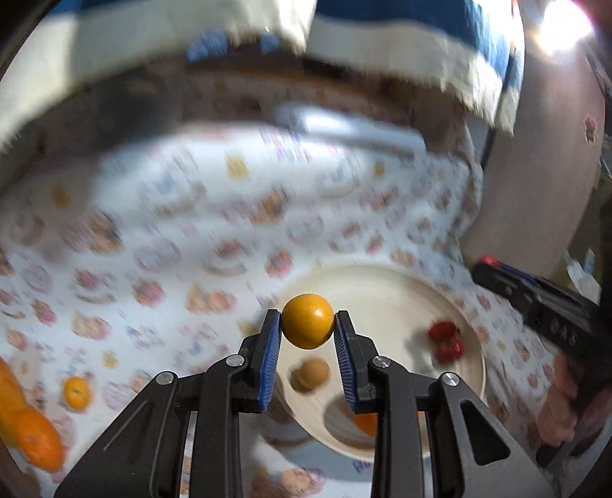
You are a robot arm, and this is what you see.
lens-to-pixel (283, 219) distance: 19.6 cm.
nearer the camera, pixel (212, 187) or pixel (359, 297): Pixel (212, 187).
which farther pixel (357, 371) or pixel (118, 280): Pixel (118, 280).
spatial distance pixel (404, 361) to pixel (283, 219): 16.2 cm.
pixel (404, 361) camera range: 17.6 cm.
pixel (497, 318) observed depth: 24.5 cm.
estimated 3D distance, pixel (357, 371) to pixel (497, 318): 31.7 cm.
